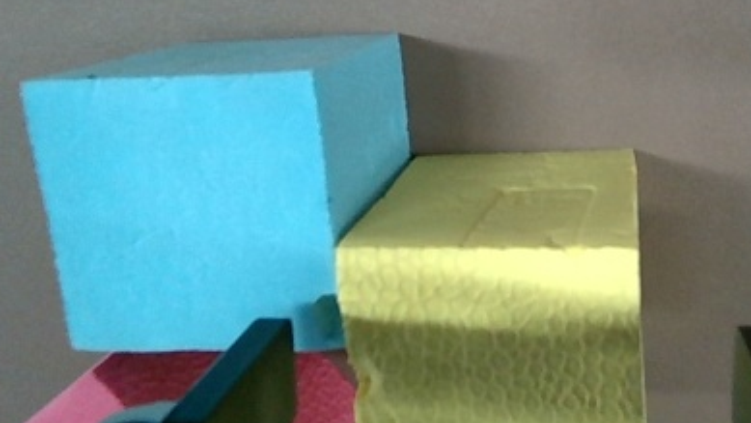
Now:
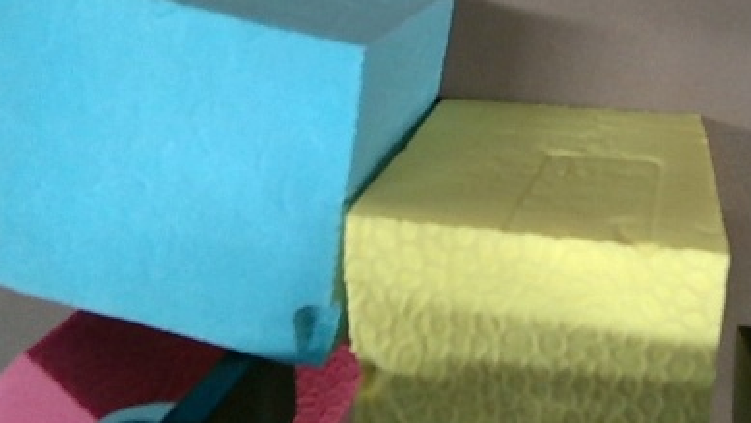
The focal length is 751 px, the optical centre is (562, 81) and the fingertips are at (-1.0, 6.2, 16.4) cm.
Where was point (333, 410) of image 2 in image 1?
out of view
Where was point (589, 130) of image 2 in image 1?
[538, 169]
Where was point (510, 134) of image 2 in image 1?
[471, 178]
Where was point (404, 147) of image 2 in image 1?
[383, 195]
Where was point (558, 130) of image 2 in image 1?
[512, 171]
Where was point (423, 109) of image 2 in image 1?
[397, 160]
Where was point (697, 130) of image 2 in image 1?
[629, 161]
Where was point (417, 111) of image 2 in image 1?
[393, 162]
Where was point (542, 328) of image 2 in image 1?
[499, 325]
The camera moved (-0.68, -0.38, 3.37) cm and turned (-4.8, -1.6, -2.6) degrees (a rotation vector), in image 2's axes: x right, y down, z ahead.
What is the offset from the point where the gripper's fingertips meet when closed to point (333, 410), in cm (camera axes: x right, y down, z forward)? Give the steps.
In image 1: out of view, so can't triangulate
Depth ~ 17.8 cm
Right of the camera = (x - centre x) * depth / focal length = (333 - 562) * 17.8 / 751 = -5.4 cm
Down from the camera = (y - centre y) * depth / focal length = (410 - 81) * 17.8 / 751 = 7.8 cm
From the fingertips = (right, down, depth) - fingertips = (-5.4, 7.8, 17.8) - (-1.0, 6.2, 16.4) = (-4.4, 1.6, 1.4) cm
Between the fingers? maybe
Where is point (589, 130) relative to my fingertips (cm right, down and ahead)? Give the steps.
In image 1: (538, 169)
Lens distortion: small
Corrected for the turn = (538, 169) rotated by (4.8, 1.6, 2.6) degrees = (557, 105)
Parallax in x = 557 - 589 = -32 px
Pixels from centre = 557 - 562 = -5 px
Depth = (focal length * move right - pixels from centre * move ahead) / parallax = (751 * (-0.68) - (-5) * 3.37) / (-32) = (-510.68 - (-16.85)) / (-32) = -493.83 / (-32) = 15.4 cm
Right of the camera = (x - centre x) * depth / focal length = (589 - 562) * 15.4 / 751 = 0.6 cm
Down from the camera = (y - centre y) * depth / focal length = (130 - 81) * 15.4 / 751 = 1.0 cm
From the fingertips = (right, down, depth) - fingertips = (0.6, 1.0, 15.4) - (-1.0, 6.2, 16.4) = (1.6, -5.2, -1.0) cm
Between the fingers? no
